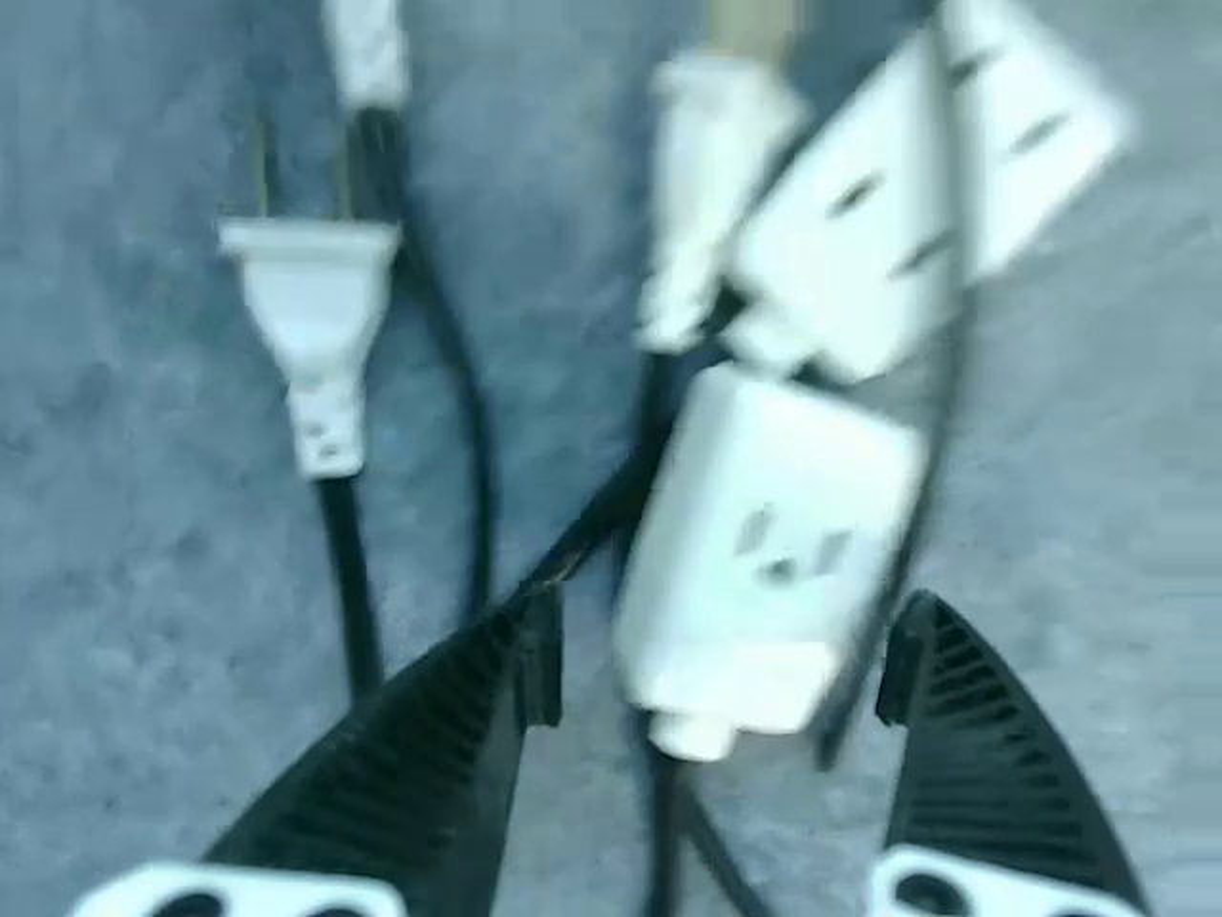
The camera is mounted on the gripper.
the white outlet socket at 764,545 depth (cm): 11.4
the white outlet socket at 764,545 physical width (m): 0.034
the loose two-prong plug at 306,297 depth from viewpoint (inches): 4.9
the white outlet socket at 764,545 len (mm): 56
